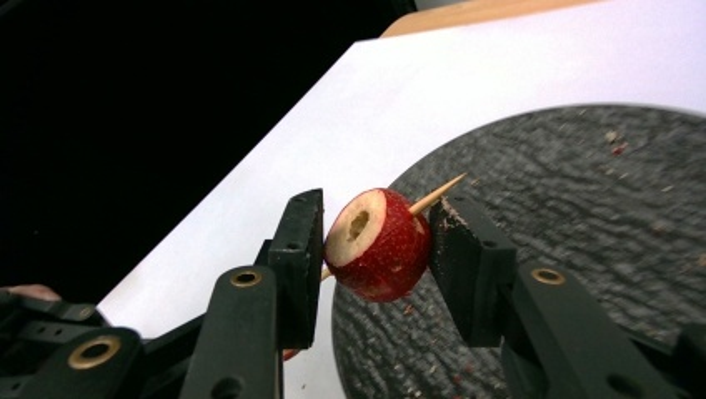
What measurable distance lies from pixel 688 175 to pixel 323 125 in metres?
0.338

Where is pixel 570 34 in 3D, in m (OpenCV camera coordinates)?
(0.174, -0.133, 0.288)

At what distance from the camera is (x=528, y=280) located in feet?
0.218

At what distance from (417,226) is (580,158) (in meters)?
0.146

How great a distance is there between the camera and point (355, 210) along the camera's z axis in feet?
0.321

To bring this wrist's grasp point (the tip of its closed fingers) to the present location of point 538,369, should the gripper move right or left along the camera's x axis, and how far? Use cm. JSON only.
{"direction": "right", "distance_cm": 2.2}

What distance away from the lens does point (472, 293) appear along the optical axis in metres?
0.075

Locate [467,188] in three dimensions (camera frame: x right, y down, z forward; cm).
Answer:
(7.1, -0.6, 22.3)

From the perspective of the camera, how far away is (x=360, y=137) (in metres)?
0.365

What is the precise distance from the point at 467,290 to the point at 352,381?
122 millimetres

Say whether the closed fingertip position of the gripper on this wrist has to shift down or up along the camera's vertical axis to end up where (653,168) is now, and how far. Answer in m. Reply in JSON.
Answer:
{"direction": "up", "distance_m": 0.021}

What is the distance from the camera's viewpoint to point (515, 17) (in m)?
0.352

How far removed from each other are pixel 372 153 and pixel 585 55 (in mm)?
180

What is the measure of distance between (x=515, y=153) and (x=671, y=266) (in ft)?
0.314

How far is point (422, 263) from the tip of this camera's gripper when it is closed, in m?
0.023

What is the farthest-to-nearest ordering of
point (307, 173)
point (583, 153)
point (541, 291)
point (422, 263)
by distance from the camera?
point (307, 173)
point (583, 153)
point (422, 263)
point (541, 291)

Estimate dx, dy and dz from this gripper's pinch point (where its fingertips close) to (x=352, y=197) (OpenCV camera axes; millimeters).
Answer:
(-9, -8, 196)

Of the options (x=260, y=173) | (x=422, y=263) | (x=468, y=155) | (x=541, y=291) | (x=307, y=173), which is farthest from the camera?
(x=260, y=173)

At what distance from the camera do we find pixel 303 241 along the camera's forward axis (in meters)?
0.077

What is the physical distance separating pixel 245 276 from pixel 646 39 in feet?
0.990

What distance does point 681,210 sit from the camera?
150 mm

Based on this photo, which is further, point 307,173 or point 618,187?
point 307,173

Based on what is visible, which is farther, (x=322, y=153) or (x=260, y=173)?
(x=260, y=173)

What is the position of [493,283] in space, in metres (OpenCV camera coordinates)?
(0.028, 0.017, 0.073)

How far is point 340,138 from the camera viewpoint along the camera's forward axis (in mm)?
386

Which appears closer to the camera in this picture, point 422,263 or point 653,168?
point 422,263

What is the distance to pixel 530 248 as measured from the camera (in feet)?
0.594
